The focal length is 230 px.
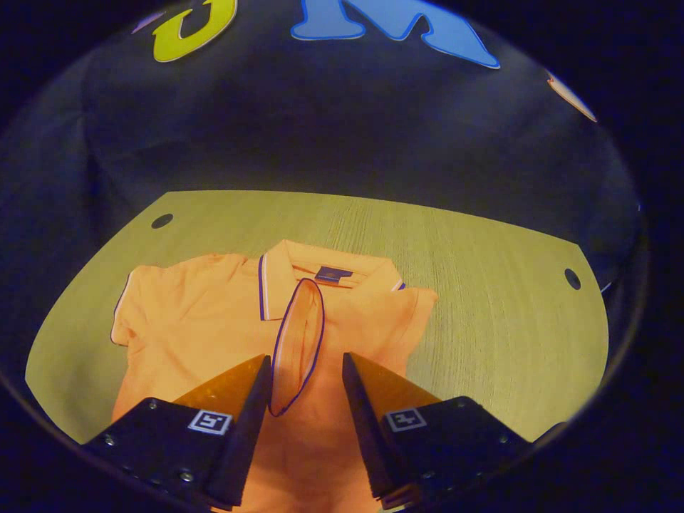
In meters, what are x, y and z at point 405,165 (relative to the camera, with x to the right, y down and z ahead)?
(0.124, -0.192, 0.390)

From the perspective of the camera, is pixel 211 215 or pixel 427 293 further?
pixel 211 215

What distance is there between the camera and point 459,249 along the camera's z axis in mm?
335

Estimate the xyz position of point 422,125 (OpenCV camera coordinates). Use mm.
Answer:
(151, -257, 321)

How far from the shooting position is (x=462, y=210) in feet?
1.404

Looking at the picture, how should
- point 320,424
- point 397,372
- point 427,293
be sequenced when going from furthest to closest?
point 427,293 → point 397,372 → point 320,424

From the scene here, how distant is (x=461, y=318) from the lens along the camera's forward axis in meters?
0.237

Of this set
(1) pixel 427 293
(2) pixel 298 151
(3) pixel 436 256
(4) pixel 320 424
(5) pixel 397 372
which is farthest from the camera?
(2) pixel 298 151

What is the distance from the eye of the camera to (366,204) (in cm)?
43.0

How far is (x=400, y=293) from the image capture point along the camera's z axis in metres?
0.255

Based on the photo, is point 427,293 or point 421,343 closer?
point 421,343

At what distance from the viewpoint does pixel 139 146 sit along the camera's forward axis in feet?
0.989

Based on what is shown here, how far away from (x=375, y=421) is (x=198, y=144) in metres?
0.534

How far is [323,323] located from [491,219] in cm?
43.9

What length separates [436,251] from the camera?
1.085 ft

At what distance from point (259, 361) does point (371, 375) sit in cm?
7.3

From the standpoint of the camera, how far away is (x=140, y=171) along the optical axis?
0.340 m

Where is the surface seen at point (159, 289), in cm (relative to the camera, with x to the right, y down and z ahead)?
(-22.5, 4.6, 21.4)

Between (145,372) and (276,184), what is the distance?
0.442 m

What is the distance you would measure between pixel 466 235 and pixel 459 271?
0.107m

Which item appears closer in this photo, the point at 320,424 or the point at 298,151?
the point at 320,424

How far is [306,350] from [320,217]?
0.858 ft

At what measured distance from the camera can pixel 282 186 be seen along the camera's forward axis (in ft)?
1.474
